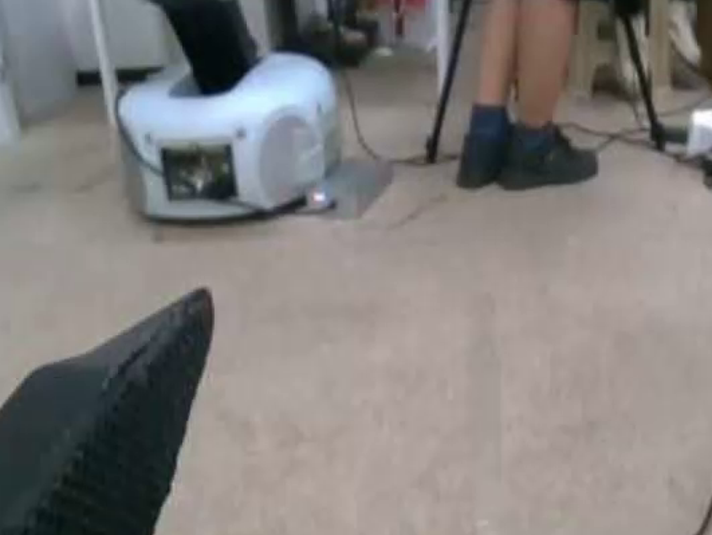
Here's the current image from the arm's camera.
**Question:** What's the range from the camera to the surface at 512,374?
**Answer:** Roughly 3.5 ft.

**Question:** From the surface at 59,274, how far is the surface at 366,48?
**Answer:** That's roughly 5.7 ft.

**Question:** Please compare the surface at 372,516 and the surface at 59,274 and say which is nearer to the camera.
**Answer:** The surface at 372,516 is nearer.

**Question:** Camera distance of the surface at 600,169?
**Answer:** Maybe 5.7 ft.

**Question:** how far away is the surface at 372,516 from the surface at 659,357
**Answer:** 1.7 ft or so.

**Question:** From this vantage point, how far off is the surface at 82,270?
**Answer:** That's 5.2 ft.

